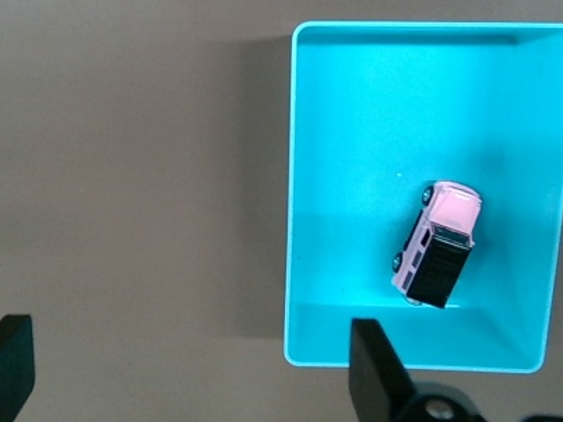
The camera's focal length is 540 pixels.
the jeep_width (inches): 2
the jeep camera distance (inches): 21
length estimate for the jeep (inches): 5
